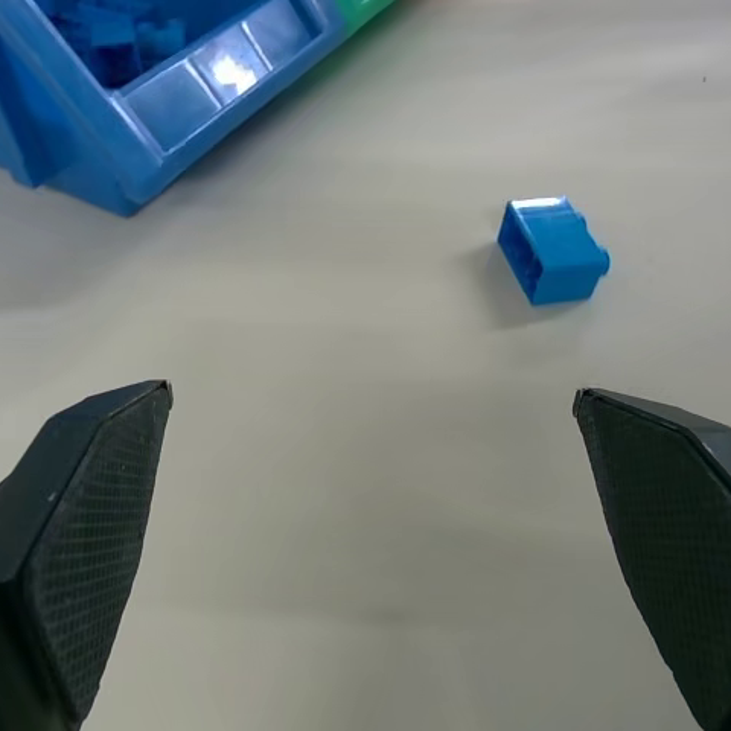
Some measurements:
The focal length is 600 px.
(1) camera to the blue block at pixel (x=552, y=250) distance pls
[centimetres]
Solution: It's roughly 17.4 centimetres from the lens.
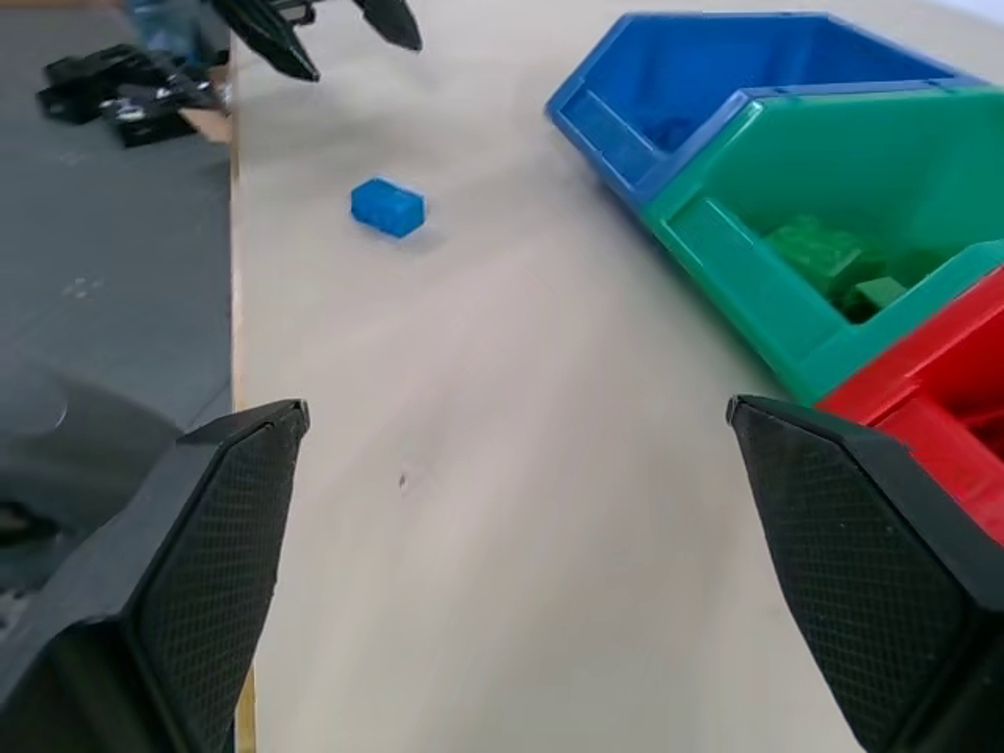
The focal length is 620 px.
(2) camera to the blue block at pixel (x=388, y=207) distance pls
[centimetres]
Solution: It's roughly 29.1 centimetres from the lens.
